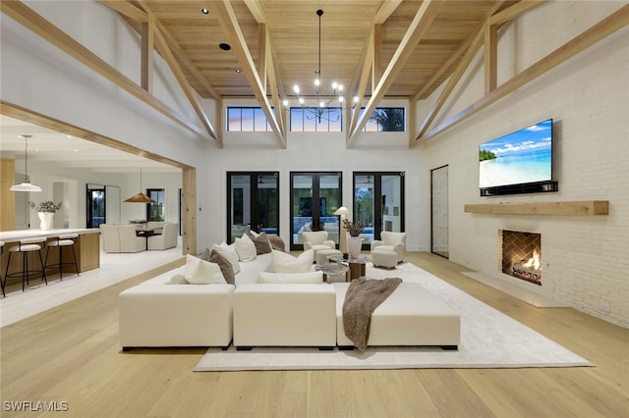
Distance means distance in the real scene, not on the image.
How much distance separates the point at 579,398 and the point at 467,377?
0.69 metres

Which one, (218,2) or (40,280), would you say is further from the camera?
(40,280)

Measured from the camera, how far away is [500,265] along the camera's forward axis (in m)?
5.03

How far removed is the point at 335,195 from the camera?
8.44m

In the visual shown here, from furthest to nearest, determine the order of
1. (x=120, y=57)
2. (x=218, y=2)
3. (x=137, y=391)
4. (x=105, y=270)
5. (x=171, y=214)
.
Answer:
(x=171, y=214) → (x=105, y=270) → (x=120, y=57) → (x=218, y=2) → (x=137, y=391)

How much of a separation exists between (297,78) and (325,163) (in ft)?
8.33

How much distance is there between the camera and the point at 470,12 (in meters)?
4.58

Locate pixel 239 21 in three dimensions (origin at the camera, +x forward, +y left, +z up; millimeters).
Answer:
(4699, 1273, 3185)

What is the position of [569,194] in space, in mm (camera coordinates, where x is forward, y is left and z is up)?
(3654, -3357, 188)

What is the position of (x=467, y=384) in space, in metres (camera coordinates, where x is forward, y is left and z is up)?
(2.11, -1.16, -1.34)

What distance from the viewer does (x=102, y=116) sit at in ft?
13.8

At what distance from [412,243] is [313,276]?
6.26m

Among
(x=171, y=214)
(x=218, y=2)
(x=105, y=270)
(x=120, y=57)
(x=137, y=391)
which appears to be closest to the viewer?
(x=137, y=391)

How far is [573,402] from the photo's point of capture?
6.24 ft

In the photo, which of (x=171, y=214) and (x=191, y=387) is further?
(x=171, y=214)

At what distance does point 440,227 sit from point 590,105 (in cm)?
468

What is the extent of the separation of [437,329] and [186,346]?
2.36 metres

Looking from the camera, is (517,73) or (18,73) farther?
(517,73)

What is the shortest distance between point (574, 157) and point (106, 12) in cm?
682

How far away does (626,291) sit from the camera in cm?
301

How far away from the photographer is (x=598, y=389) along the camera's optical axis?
2.04 metres

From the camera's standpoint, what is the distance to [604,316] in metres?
3.22

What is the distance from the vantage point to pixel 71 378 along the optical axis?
2.19m
